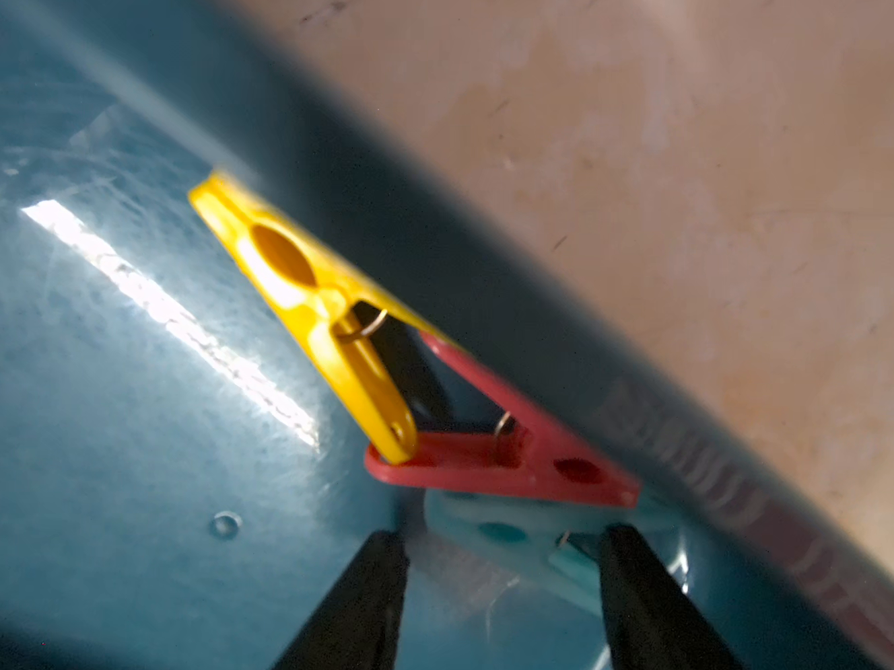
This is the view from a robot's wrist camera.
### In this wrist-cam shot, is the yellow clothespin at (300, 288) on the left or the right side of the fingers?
Left.

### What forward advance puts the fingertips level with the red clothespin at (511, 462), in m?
0.006 meters.

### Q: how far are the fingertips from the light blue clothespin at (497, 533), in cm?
0.6 centimeters.

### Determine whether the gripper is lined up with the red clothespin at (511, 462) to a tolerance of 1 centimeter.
Nope.

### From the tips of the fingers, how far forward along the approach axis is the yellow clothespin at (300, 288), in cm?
0.5 centimeters.

